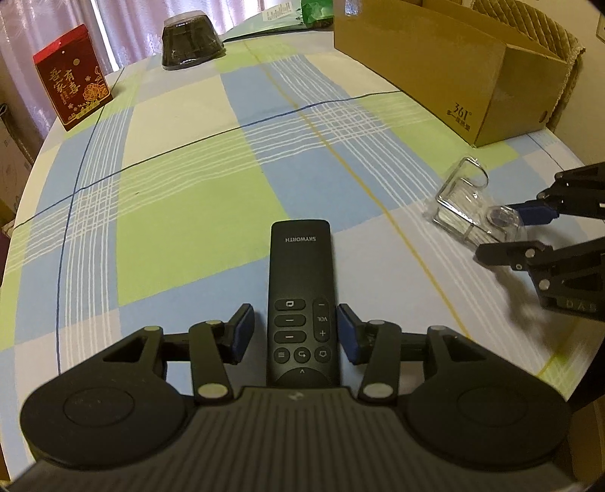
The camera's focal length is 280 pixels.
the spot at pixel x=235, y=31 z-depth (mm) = 497
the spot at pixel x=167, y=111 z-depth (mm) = 330
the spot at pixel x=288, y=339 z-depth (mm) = 140
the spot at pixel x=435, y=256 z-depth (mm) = 188
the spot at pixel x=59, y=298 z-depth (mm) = 181
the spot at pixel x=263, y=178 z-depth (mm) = 242
